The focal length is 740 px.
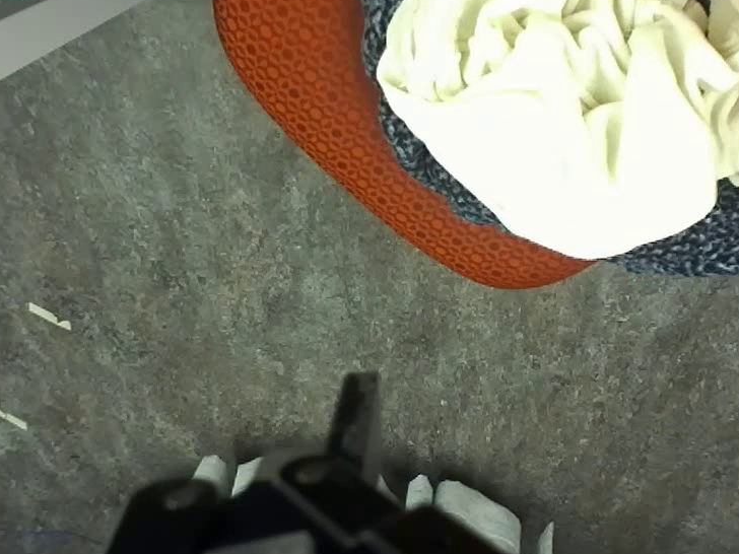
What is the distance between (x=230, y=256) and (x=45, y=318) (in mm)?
509

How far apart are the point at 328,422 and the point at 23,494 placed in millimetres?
968

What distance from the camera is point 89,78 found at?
140.2 centimetres

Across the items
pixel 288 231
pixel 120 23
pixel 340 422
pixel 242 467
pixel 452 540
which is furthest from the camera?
pixel 242 467

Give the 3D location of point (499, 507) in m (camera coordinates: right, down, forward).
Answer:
(0.305, 0.540, 1.704)

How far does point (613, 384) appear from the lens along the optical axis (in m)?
1.491

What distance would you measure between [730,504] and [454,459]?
0.626m

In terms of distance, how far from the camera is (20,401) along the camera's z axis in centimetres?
191.0

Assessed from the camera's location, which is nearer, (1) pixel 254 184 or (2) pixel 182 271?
(1) pixel 254 184

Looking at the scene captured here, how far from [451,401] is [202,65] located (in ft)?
2.745

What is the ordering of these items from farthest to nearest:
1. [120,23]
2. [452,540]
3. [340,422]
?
1. [120,23]
2. [340,422]
3. [452,540]

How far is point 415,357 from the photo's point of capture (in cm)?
157.1

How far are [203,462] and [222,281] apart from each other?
502 millimetres

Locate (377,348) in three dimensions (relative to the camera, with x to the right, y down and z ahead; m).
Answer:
(0.018, 0.153, 1.581)

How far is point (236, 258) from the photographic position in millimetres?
1542

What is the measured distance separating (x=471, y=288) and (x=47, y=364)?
1.043 meters

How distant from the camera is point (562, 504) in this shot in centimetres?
169.3

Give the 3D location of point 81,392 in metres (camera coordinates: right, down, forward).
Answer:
(-0.687, 0.279, 1.849)

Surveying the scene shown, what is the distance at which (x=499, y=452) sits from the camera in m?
1.655

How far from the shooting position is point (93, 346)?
1758mm

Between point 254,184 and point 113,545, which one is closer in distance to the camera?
point 113,545

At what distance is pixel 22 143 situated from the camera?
1509 millimetres
